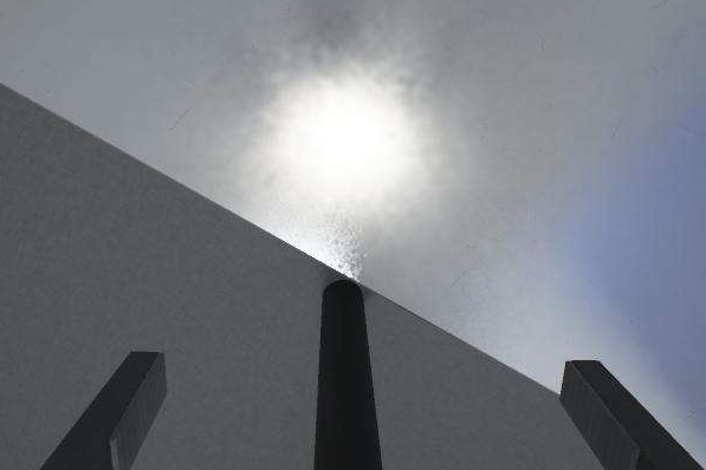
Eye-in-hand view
left-right and up-down from the gripper's centerline to point column 264, row 59 ... left by 52 millimeters / up by 78 millimeters
point column 423, row 124 L-R distance from jaws ... right by 54 millimeters
required lateral move for point column 62, row 40 ... left
